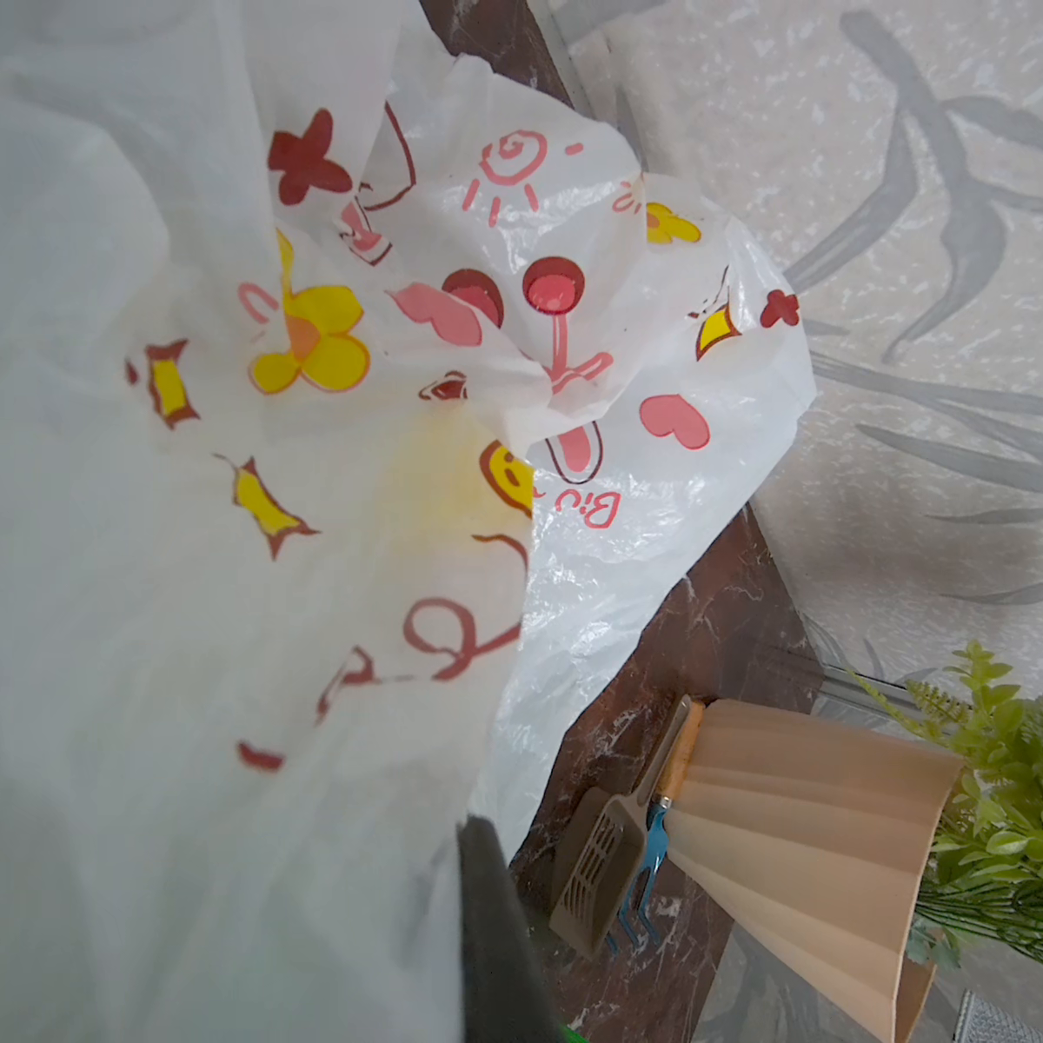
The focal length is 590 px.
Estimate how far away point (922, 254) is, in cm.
34.4
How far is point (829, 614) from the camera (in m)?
0.72
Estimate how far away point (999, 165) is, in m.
0.29
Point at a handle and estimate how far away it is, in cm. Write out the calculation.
Position in the image: (681, 707)
Edge pixels: (636, 803), (689, 700)
Apparent span = sqrt((689 - 636)^2 + (803 - 700)^2) = 116 px
Real span: about 9.3 cm
Depth = focal length * real span / apparent span = 590 * 9.3 / 116 = 47.3 cm
